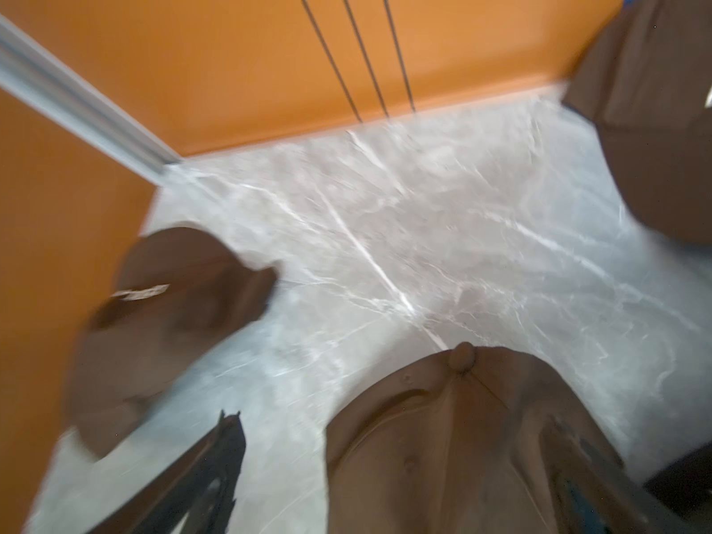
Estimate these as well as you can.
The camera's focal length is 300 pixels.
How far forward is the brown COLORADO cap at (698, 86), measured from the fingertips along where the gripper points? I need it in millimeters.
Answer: 192 mm.
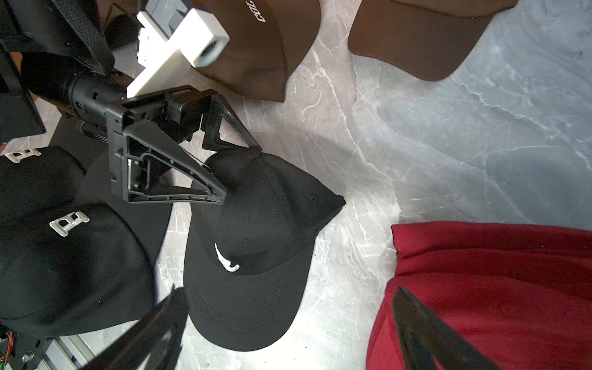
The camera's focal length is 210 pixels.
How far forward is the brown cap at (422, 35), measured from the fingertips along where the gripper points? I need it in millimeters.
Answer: 247 mm.
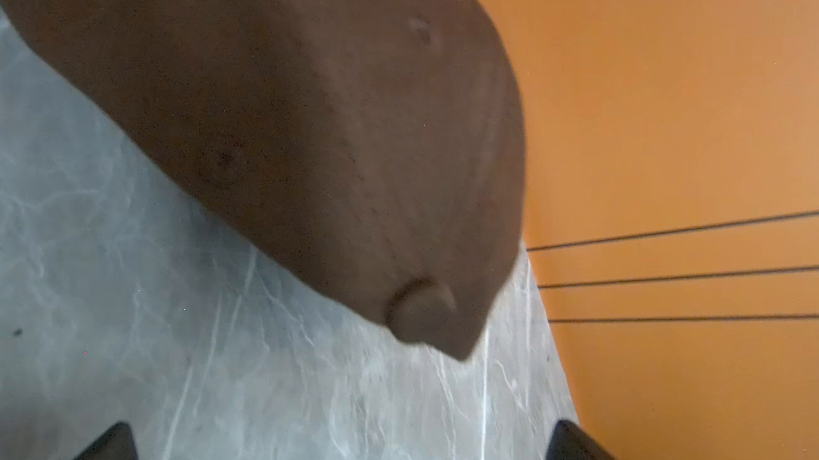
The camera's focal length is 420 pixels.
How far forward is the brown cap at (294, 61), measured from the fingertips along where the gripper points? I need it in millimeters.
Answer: 21 mm.
